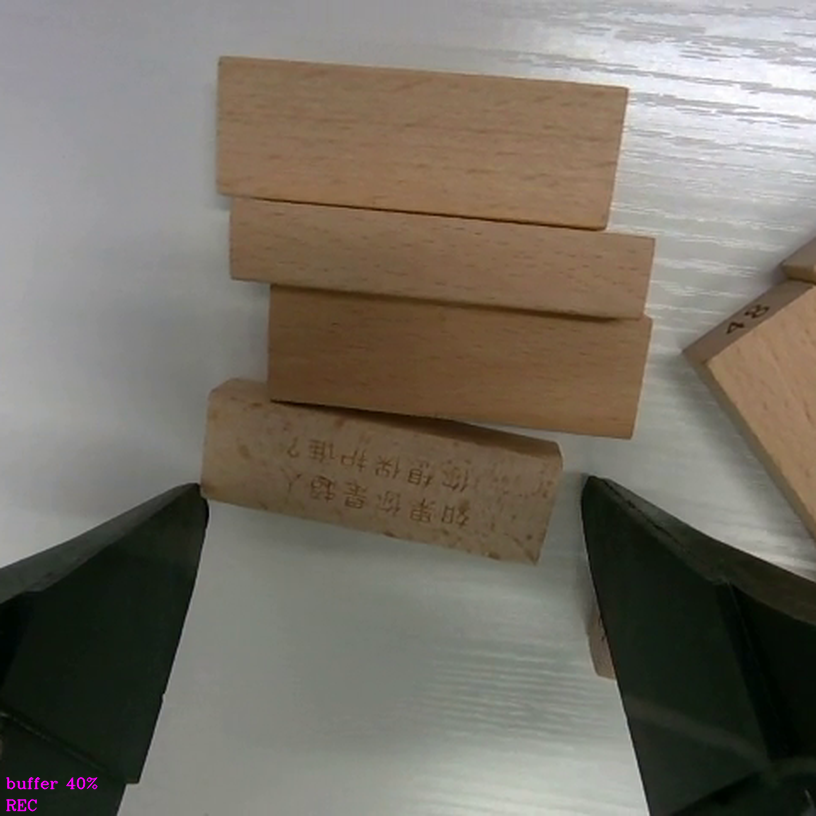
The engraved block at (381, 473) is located 1.0 centimetres from the end effector's fingertips.
